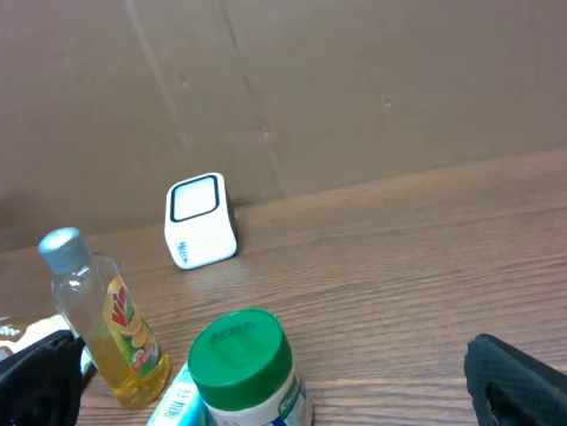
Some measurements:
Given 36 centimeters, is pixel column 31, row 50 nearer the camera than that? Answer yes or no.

No.

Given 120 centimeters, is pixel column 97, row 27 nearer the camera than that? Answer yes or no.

Yes.

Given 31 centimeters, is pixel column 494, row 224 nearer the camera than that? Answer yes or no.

No.

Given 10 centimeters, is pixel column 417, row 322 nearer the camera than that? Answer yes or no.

No.

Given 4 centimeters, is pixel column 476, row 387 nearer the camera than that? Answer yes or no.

No.

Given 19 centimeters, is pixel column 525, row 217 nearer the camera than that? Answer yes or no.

No.

